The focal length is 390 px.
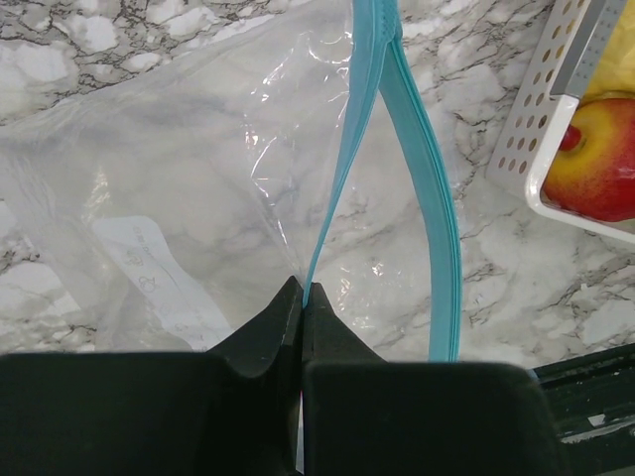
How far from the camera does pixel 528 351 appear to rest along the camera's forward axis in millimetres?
356

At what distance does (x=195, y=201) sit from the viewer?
11.88 inches

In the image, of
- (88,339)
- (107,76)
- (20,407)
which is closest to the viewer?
(20,407)

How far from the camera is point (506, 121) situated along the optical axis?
0.927ft

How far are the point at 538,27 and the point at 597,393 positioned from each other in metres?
0.340

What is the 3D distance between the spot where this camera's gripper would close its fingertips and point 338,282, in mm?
177

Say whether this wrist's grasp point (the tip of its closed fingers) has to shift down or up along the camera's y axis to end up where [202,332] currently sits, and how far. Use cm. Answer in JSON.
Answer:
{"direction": "down", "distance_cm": 5.8}

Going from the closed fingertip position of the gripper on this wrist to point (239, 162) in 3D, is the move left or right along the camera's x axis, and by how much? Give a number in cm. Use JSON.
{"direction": "left", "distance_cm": 5.5}

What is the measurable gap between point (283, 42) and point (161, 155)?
0.121 metres

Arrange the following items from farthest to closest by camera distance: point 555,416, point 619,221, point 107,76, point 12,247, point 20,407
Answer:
point 555,416 → point 12,247 → point 107,76 → point 619,221 → point 20,407

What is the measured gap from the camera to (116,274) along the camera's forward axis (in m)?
0.311

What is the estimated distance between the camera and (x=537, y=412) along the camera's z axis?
1.24 inches

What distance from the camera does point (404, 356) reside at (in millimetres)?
350

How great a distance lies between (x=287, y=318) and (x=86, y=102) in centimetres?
26.1

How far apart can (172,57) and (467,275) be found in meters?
0.283

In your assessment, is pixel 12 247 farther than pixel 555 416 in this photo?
No

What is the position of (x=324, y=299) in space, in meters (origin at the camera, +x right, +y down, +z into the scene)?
(0.001, 0.018, 0.119)

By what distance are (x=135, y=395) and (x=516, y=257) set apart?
1.132 ft

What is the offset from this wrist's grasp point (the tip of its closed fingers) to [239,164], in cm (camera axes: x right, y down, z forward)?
(-5.5, -7.8, 14.6)

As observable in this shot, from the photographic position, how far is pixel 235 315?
33.1 cm

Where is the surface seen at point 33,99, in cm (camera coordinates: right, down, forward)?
(-20.1, -10.0, 26.9)

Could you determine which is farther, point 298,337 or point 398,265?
point 398,265

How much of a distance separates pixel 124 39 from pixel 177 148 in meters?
0.078

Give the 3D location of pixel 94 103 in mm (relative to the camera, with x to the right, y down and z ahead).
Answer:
(-161, -99, 274)

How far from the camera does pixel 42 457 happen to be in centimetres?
2.9

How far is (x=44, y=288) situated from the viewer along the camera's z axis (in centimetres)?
31.2
